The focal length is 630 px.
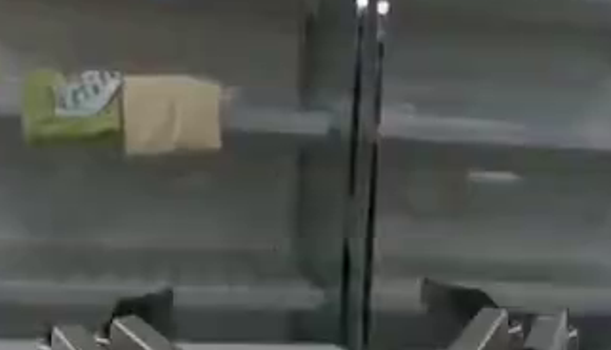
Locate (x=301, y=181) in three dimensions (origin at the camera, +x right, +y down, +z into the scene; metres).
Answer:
(-0.011, 0.017, 1.627)

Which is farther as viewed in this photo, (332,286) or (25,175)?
(25,175)

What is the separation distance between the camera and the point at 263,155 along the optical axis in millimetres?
1628

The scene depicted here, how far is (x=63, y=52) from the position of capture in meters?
1.564

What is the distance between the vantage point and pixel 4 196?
4.997 ft

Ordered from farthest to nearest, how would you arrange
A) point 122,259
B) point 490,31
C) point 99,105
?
point 490,31 → point 122,259 → point 99,105

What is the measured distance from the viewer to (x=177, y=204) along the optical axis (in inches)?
62.70

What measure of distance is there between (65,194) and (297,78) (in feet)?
2.165

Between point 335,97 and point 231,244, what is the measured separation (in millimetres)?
520

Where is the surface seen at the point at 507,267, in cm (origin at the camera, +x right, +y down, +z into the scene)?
(52.3, 23.9, 165.6)

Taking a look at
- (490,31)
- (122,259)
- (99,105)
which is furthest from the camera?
(490,31)

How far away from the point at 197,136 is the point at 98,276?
14.23 inches

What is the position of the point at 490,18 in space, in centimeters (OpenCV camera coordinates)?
(45.3, -38.6, 156.1)

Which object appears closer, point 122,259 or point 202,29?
point 122,259

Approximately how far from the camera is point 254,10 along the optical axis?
1622 mm

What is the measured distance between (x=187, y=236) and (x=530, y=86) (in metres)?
0.970

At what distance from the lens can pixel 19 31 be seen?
1545mm

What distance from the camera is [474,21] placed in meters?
1.562

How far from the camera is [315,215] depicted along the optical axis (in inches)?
57.73

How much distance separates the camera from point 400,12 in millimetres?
1417

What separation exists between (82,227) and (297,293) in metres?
0.606

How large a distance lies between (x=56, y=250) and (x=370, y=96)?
839 millimetres
